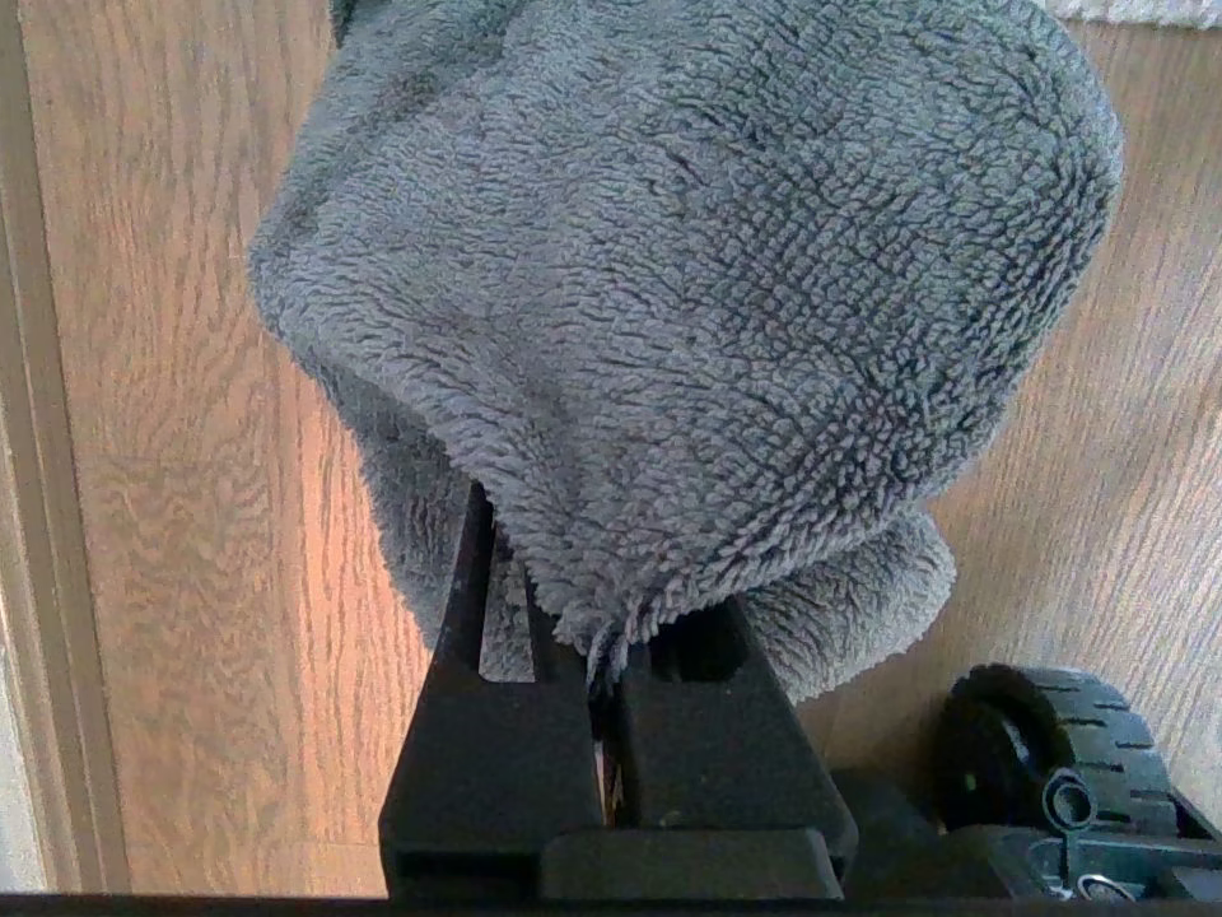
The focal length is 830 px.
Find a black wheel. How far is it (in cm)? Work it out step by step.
Pixel: (1039, 736)
Opposite edges: (935, 745), (1157, 753)
Size in the image = √((1157 − 935)² + (753 − 745)²) = 222 px
Actual size ≈ 12.6 cm
Depth = focal length × actual size ÷ size in the image = 830 × 12.6 ÷ 222 = 47.1 cm
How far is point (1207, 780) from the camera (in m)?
0.61
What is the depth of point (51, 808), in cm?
56.4
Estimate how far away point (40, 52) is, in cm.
41.0
